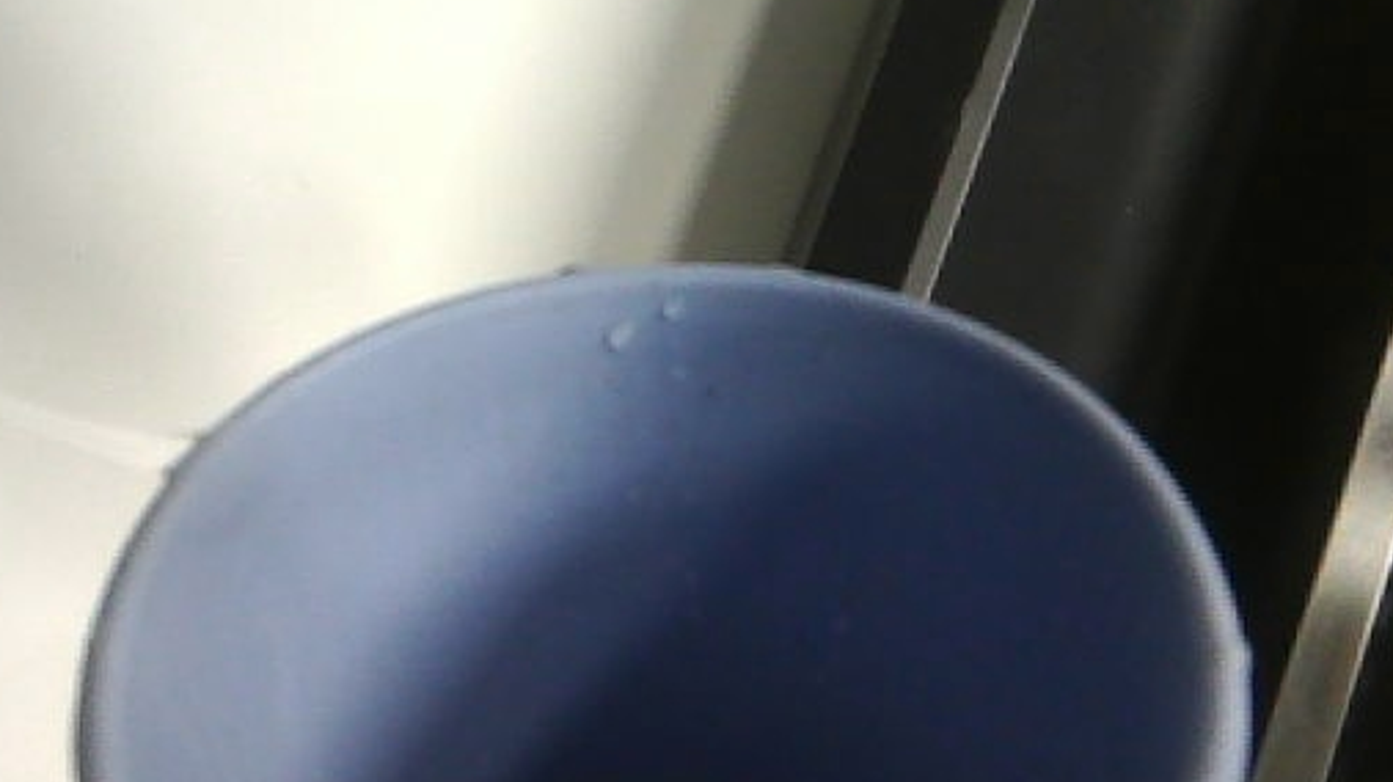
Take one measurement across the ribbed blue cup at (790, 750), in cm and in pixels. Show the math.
Physical span ~ 7.1 cm
Edges: (78, 750), (1245, 750)
Apparent span = 1245 - 78 = 1167 px
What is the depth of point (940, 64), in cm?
29.2
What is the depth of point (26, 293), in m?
0.342
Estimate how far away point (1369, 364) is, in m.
0.299
